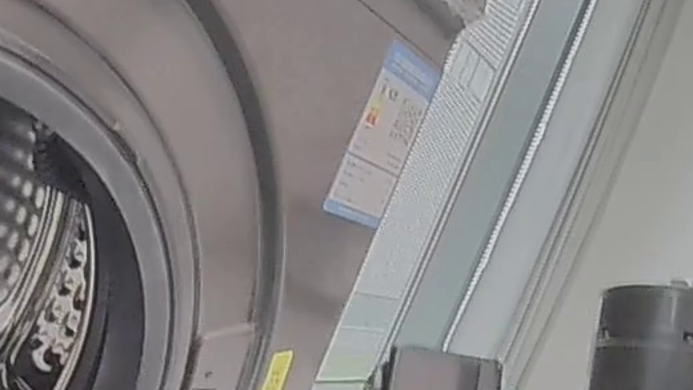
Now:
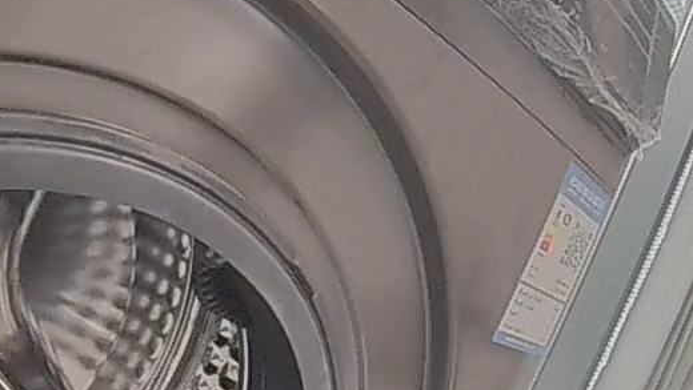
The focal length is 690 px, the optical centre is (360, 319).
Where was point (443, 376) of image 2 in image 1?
[277, 243]
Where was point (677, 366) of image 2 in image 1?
[557, 265]
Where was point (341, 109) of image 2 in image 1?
out of view
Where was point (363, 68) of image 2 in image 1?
out of view
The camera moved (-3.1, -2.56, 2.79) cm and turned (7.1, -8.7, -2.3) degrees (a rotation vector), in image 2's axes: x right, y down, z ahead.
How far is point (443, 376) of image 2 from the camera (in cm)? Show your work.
In image 1: (277, 243)
Lens distortion: small
Without the rotation = (277, 243) rotated by (-7.1, 8.7, 2.3) degrees = (384, 328)
Parallax in x = 384 - 443 = -59 px
Pixels from centre = 384 - 360 = 24 px
Depth = (focal length * move right - pixels from centre * move ahead) / parallax = (690 * (-3.1) - 24 * 2.79) / (-59) = (-2139 - 66.96) / (-59) = -2205.96 / (-59) = 37.4 cm
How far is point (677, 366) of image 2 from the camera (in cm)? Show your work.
In image 1: (557, 265)
Lens distortion: too large to triangulate
Depth by eye ≈ 214.1 cm
